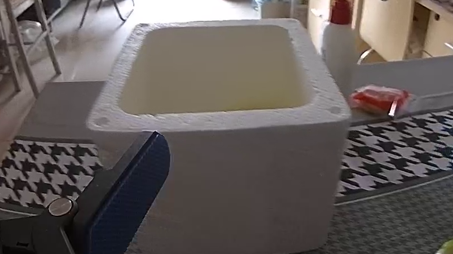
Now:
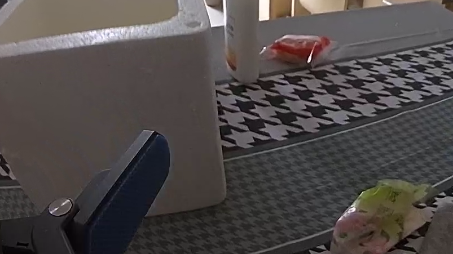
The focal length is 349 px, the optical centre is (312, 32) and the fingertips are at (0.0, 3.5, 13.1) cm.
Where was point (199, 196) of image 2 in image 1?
[302, 242]
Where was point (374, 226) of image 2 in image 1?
out of view
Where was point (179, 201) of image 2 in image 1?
[284, 246]
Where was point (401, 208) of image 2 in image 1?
out of view
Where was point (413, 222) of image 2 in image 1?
out of view
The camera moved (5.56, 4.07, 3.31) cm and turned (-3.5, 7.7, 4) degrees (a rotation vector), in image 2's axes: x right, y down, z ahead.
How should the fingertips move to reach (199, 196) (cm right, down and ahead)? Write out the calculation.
Same point in image 1: (302, 242)
Lens distortion: too large to triangulate
Estimated depth ≈ 23.6 cm
Right of the camera ≈ -8.6 cm
Down from the camera ≈ 12.6 cm
From the fingertips = (right, down, depth) - fingertips = (-8.6, 12.6, 23.6) - (0.0, 3.5, 13.1) = (-8.6, 9.1, 10.5) cm
If I closed now, would that point be between the fingertips? no
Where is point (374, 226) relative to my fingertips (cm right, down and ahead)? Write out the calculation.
Same point in image 1: out of view, so can't triangulate
Estimated depth ≈ 21.8 cm
Right of the camera ≈ 4.4 cm
Down from the camera ≈ 13.9 cm
From the fingertips = (right, down, depth) - fingertips = (4.4, 13.9, 21.8) - (0.0, 3.5, 13.1) = (4.4, 10.4, 8.7) cm
If I closed now, would that point be between the fingertips? no
